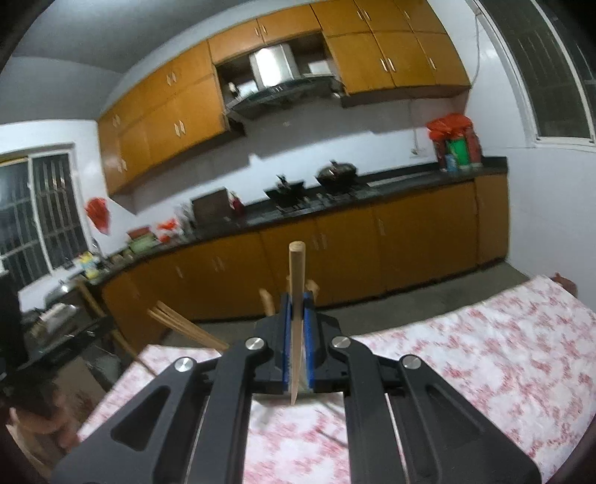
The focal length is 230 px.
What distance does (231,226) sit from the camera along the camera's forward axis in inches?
64.77

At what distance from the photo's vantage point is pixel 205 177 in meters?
2.005

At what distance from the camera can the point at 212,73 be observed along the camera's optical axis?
1.353 meters

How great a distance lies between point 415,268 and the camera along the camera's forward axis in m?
1.429

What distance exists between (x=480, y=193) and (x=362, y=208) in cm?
89.8

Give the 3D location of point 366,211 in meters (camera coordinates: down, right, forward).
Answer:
(-0.195, 0.432, 1.357)

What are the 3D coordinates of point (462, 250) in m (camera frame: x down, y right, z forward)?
(0.051, 1.189, 1.332)

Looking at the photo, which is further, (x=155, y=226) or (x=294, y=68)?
(x=155, y=226)

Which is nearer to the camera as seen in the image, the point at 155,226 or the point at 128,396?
the point at 128,396

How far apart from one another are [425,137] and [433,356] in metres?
1.934

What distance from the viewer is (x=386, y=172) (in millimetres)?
1761

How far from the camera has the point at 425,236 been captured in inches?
53.09

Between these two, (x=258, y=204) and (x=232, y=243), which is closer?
(x=232, y=243)

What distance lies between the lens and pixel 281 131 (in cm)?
179.7

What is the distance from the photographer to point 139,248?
1.971 m

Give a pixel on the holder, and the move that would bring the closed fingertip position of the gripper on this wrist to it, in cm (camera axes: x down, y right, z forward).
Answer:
(273, 398), offset (24.9, -4.3, 21.9)

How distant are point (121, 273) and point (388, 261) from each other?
1993mm

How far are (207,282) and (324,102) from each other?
176.8 centimetres
